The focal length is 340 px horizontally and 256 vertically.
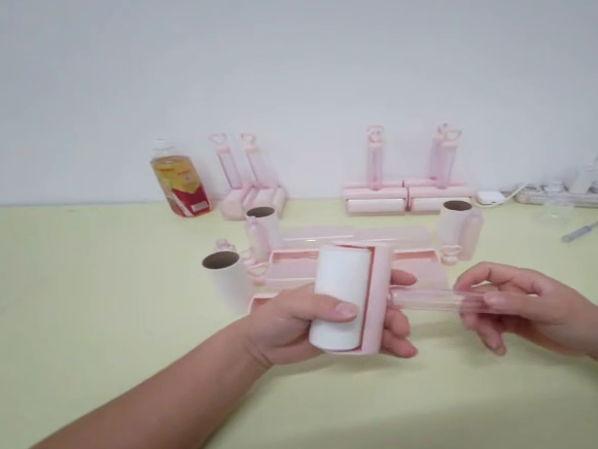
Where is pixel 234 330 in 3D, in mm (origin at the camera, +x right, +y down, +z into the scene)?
(-53, 118, 284)

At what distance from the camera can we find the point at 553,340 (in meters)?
0.239

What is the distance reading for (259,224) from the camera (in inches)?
18.18

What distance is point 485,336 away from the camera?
0.254 m

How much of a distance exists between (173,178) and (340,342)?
54.2 cm

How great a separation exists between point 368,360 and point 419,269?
0.211 metres

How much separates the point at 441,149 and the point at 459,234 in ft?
0.739

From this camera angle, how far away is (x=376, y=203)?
2.005ft

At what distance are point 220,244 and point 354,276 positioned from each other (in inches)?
8.36

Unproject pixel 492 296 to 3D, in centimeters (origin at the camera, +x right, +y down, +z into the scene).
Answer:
(15.0, 7.3, 23.7)

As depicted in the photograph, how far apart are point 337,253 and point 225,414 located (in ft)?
0.641

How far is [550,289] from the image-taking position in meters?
0.245

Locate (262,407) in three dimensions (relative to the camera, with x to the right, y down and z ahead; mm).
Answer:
(-32, 216, 292)

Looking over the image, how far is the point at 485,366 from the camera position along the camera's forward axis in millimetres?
296

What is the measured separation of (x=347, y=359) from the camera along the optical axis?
0.320m

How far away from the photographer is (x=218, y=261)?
1.231ft

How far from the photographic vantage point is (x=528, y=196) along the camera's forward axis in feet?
1.995
